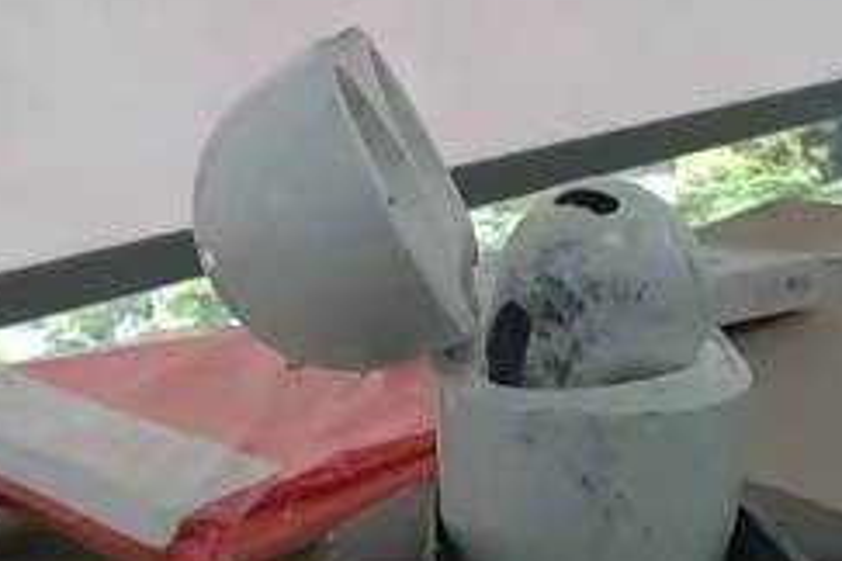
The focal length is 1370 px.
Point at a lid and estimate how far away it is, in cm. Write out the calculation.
Pixel: (337, 244)
Endpoints: (253, 86), (404, 362)
Span in the image = sqrt((404 - 253)^2 + (362 - 86)^2) = 315 px
Real span ≈ 1.9 cm
Depth = focal length * real span / span in the image = 1370 * 1.9 / 315 = 8.3 cm
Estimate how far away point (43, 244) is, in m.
0.72
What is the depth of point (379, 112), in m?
0.08
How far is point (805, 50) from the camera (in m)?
1.01
